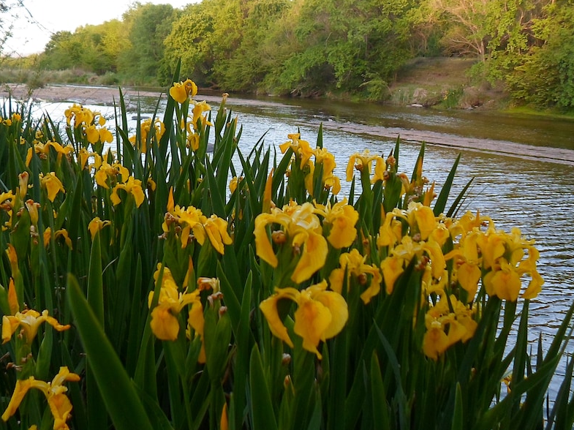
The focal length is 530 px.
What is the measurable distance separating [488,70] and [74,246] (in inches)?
1017

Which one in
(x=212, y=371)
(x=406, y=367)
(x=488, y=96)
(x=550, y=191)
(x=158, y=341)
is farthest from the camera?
(x=488, y=96)

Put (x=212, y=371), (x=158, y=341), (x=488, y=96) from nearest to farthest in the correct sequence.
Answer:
(x=212, y=371), (x=158, y=341), (x=488, y=96)

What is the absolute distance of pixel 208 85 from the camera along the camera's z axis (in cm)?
4429

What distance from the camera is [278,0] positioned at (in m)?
40.5

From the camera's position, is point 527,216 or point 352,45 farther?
point 352,45

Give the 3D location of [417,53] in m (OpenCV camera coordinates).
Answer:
(8.43, -10.51, 34.53)

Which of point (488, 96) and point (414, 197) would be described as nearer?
point (414, 197)

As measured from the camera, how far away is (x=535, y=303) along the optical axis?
11.0ft

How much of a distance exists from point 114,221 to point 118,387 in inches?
33.6

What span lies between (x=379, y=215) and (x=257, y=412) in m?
0.87

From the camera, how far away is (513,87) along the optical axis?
2325 centimetres

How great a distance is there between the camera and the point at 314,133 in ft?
38.7

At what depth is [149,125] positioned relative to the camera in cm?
183

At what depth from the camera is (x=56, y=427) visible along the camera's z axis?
2.24ft

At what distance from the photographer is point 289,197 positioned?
5.02ft

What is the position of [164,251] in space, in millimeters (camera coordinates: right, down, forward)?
(-196, 57, 851)

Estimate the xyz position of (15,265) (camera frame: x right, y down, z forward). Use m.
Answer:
(-0.48, 0.09, 0.93)

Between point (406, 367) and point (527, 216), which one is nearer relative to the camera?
point (406, 367)

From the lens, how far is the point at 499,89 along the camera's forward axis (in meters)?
24.5

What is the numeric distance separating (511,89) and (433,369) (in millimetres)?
25117

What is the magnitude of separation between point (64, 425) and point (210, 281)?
0.28 metres

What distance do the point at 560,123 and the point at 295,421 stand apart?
1911cm
